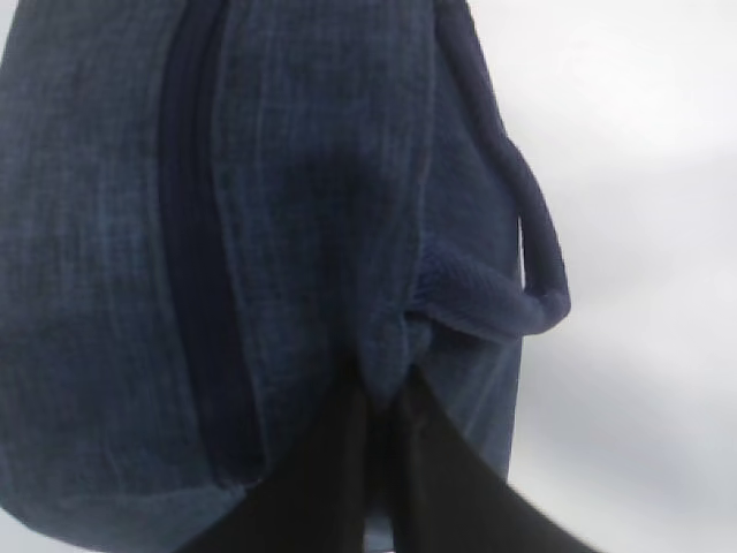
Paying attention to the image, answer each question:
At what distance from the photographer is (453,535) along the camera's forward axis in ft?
0.208

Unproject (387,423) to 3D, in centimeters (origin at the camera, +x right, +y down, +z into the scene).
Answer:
(0.3, 2.9, 9.9)

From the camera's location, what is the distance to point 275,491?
7.4cm

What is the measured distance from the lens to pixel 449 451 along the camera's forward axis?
0.275ft

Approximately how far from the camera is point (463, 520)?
6.7 centimetres

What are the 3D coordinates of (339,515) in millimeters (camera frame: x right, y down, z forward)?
(-4, 31, 68)

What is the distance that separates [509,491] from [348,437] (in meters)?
0.025

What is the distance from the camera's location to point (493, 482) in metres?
0.076

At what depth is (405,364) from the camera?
0.353 ft

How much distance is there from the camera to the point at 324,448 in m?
0.084

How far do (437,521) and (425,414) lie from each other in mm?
28

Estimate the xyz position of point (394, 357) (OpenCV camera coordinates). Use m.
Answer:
(0.005, 0.019, 0.106)

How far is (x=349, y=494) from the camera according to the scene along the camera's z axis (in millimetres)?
75

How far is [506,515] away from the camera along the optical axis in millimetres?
68
